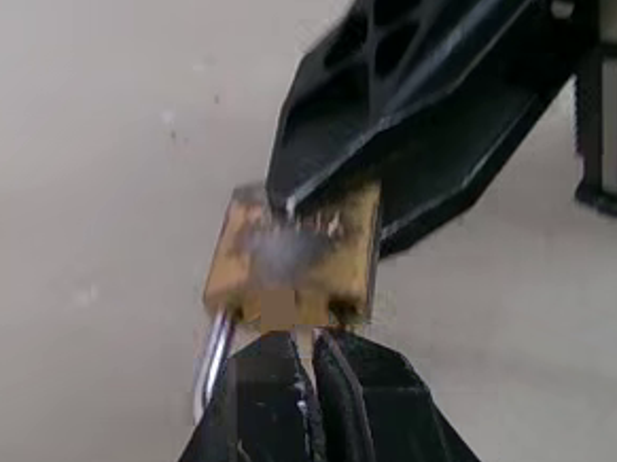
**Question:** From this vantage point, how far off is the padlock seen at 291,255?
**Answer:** 0.126m

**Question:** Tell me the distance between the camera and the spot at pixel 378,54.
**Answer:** 0.134m

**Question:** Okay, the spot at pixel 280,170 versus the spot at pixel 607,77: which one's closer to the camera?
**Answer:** The spot at pixel 280,170

